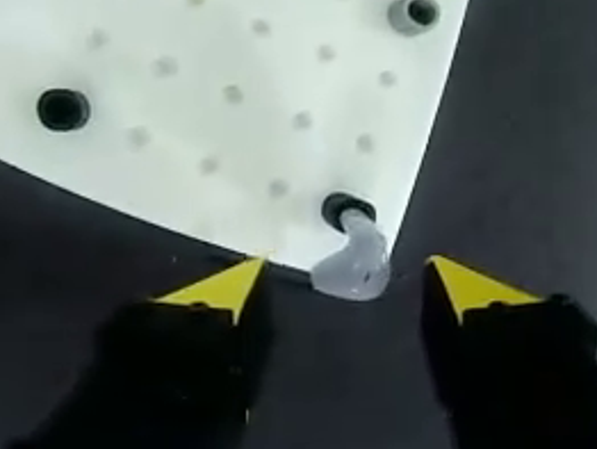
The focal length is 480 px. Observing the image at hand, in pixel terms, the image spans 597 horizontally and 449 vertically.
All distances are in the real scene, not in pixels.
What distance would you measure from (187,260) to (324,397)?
6.6cm

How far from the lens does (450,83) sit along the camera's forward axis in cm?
14.8

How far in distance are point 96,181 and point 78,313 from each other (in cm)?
4.1

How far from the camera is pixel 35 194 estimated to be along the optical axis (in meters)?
0.122

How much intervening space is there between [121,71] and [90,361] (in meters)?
0.081

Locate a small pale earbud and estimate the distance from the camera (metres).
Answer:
[352, 265], 0.109 metres

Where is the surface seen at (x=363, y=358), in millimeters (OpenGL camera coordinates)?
(20, -46, -159)

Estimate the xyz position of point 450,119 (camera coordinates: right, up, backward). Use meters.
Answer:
(0.050, 0.034, -0.150)

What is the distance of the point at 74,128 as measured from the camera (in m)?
0.111

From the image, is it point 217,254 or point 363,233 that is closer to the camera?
point 363,233

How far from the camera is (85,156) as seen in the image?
0.391 ft

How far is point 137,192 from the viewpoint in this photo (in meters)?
0.124

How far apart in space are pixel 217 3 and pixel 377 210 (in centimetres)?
7.5

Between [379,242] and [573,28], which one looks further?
[573,28]

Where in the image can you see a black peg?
[340, 213]

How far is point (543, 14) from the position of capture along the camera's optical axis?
15.3 centimetres

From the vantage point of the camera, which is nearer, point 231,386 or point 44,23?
point 231,386

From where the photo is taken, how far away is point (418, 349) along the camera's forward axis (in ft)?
0.539

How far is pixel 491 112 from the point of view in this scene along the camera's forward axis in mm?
154
